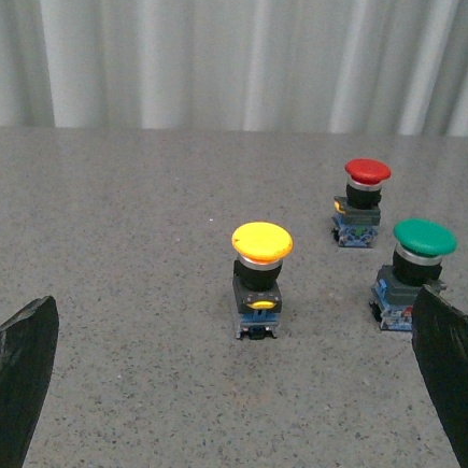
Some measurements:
Would the green-capped button seen at (423, 237) appear on the right or left if this photo were shown mirrored? left
If the yellow button seen at (264, 242) is struck on the side facing toward the green-capped button seen at (423, 237), which way does it get knocked from the camera's view, right or left? left
In the camera image, is it false that the red-capped button seen at (366, 171) isn't on the yellow button seen at (264, 242)'s left? no
